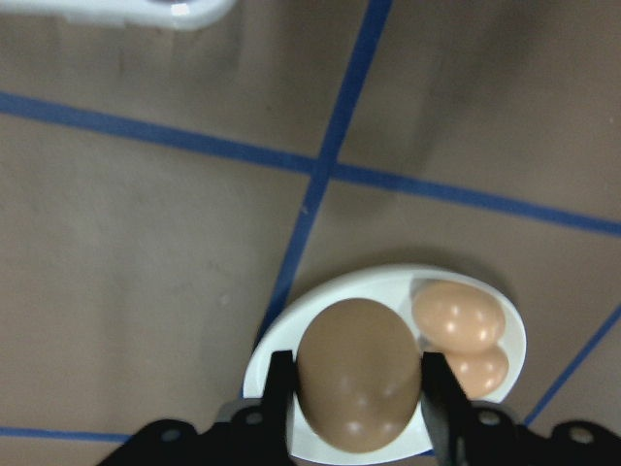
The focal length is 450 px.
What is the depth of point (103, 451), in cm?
31.9
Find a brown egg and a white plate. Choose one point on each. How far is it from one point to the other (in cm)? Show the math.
Brown egg: at (359, 354), depth ~ 13.4 cm
White plate: at (391, 285), depth ~ 26.4 cm
Offset in the image plane ~ 3.2 cm
Depth offset = 26.4 - 13.4 = 13.0 cm
Straight-line distance = sqrt(offset in the image plane**2 + depth offset**2) = sqrt(3.2**2 + 13.0**2) = 13.4 cm
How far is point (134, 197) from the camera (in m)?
0.221
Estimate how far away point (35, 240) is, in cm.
22.6
